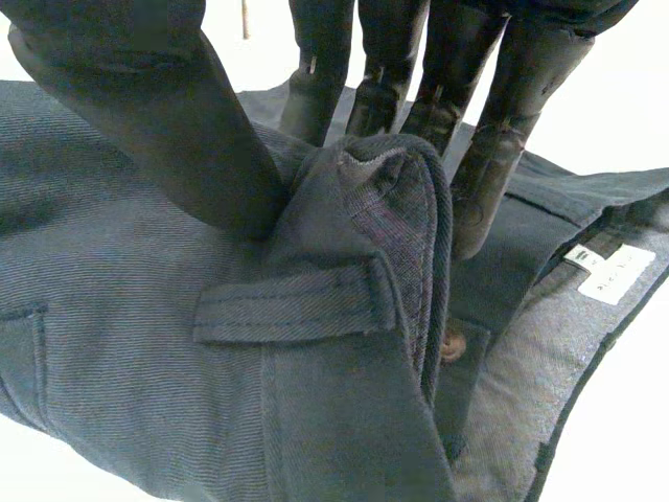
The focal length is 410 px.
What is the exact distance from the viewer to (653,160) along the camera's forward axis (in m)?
0.471

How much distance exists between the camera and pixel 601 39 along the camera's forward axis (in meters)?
0.531

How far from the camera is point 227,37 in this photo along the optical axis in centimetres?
89.9

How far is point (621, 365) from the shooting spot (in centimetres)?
27.1

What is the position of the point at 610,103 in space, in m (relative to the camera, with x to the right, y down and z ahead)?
(0.379, -0.196, 0.552)

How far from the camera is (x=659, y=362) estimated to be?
10.71 inches

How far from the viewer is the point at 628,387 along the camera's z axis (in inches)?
10.26

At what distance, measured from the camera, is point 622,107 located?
21.50 inches

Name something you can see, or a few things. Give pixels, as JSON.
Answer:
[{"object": "white label", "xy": [606, 271]}]

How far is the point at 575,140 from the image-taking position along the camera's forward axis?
0.503 meters
